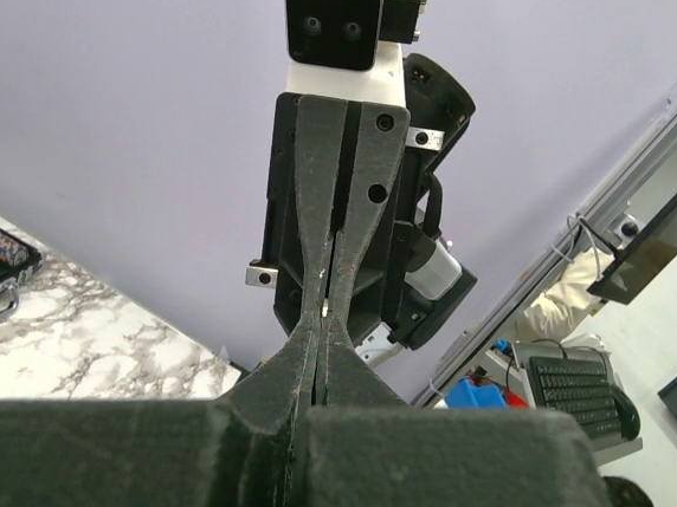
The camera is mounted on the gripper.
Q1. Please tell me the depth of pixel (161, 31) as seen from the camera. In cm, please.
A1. 74.7

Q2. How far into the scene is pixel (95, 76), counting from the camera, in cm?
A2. 78.2

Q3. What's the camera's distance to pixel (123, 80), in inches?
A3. 30.7

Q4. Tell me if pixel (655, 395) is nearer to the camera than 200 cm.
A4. no

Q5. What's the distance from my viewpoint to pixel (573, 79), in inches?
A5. 27.4

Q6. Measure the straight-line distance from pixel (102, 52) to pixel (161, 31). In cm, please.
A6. 11.1

